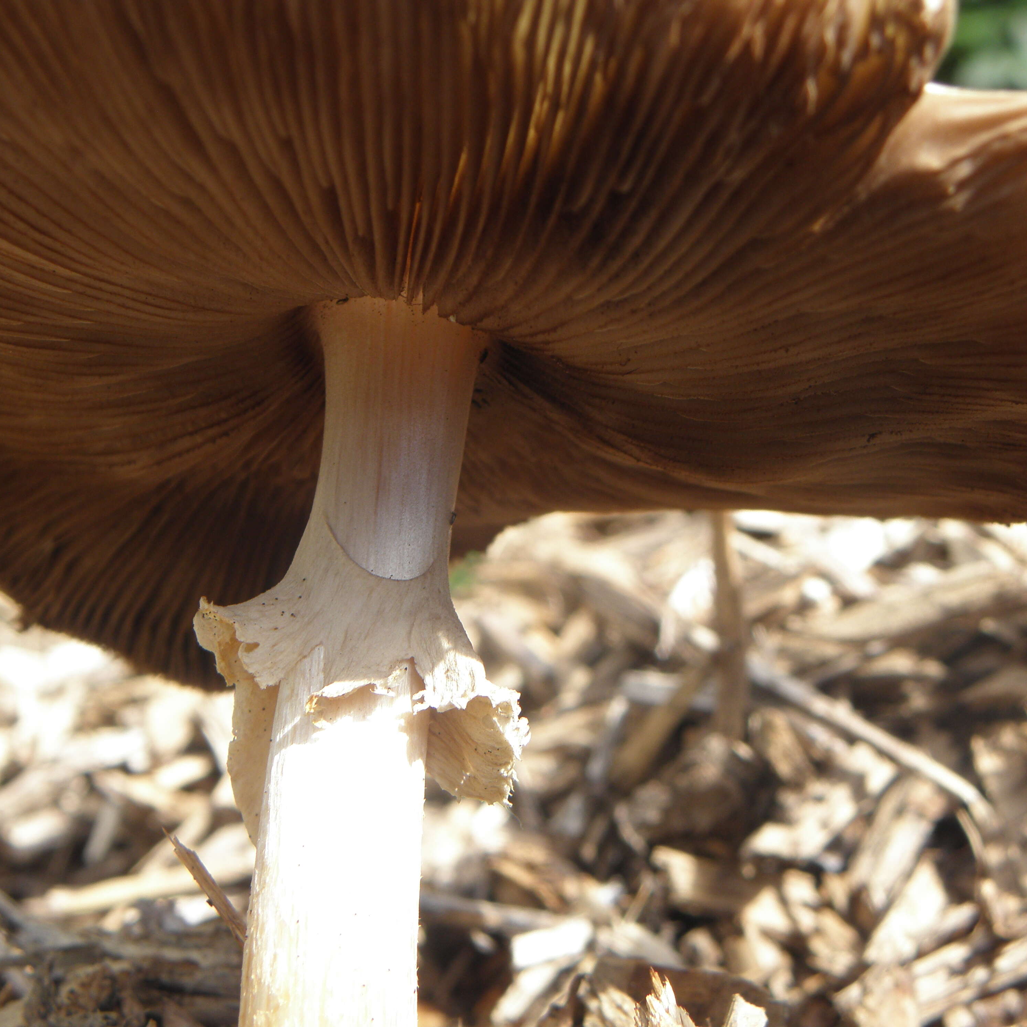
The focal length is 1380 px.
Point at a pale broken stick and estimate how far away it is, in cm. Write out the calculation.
Position in the image: (210, 889)
Edges: (166, 831), (244, 944)
Span in pixels = √((244 − 166)² + (944 − 831)²) = 137 px
True span ≈ 1.6 cm
Depth = focal length × true span / span in pixels = 1380 × 1.6 / 137 = 16.1 cm
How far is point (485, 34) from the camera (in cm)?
10.7
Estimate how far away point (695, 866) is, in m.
0.217
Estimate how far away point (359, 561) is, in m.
0.159
